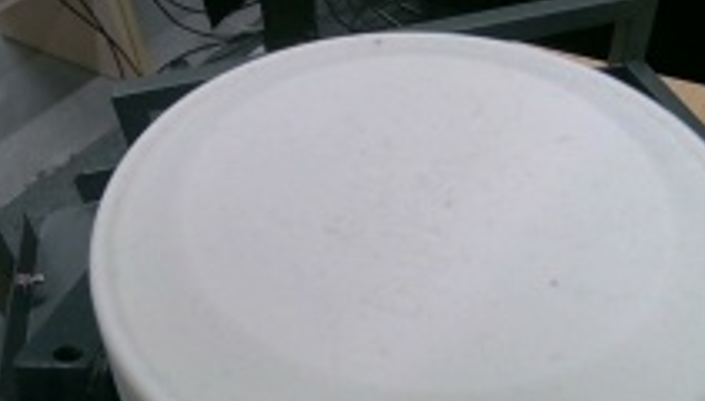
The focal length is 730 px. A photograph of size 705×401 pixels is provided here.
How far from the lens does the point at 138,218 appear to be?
0.070 m

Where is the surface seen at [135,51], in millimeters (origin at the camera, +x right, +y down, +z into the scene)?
(-524, -357, 1730)

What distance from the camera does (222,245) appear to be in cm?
6.7

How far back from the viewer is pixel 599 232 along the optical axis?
2.73 inches

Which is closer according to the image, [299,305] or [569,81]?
[299,305]

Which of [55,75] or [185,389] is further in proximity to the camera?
[55,75]

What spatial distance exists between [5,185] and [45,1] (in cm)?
54.3

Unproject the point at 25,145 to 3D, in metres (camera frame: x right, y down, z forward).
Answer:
(-0.804, -0.135, 1.733)

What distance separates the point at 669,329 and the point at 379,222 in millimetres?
27

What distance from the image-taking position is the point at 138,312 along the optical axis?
62 millimetres

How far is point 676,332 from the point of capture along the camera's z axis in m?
0.062

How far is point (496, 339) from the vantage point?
6.1 cm

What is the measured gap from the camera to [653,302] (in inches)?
2.52

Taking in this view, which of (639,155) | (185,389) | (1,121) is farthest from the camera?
(1,121)

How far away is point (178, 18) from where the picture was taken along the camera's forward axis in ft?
6.397

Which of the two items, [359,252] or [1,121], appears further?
[1,121]

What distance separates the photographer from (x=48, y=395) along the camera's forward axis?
7.1 centimetres

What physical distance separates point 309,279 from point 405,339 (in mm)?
10

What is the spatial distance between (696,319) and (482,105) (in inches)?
1.26

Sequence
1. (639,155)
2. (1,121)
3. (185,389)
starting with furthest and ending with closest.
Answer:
1. (1,121)
2. (639,155)
3. (185,389)

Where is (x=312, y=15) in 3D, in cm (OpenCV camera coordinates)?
(-9.0, -40.1, 159.3)
